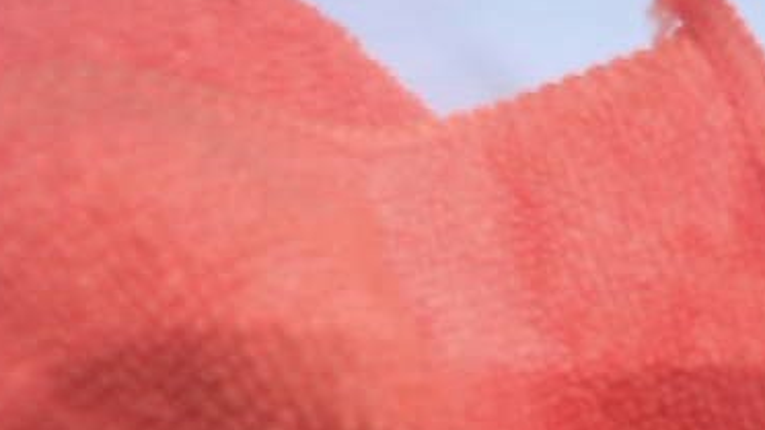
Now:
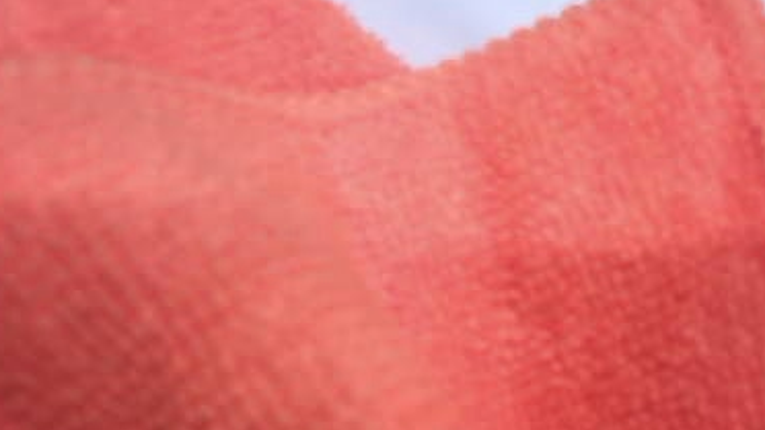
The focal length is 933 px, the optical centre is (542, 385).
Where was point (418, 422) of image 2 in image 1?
moved
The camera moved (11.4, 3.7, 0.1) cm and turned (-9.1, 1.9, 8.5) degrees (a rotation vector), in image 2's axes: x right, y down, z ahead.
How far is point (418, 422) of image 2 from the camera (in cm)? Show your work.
In image 1: it moved, so can't triangulate
Depth by eye: about 9.2 cm
